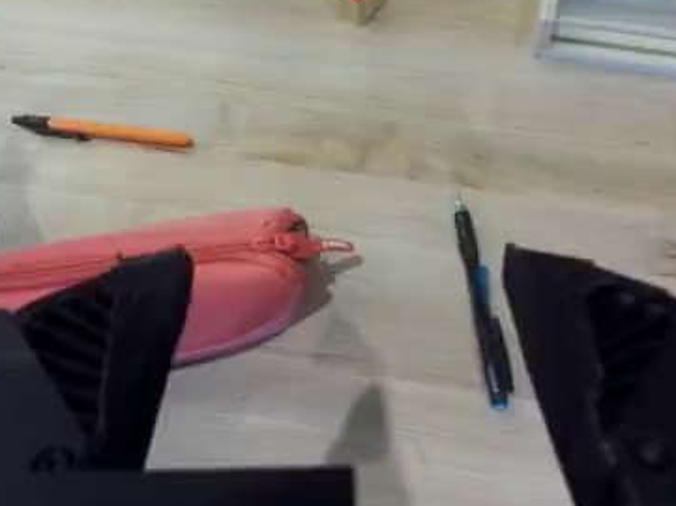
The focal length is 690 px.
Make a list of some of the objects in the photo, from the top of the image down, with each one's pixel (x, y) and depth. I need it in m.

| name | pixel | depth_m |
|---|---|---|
| orange pen | [70, 128] | 0.520 |
| blue and black pen | [495, 357] | 0.419 |

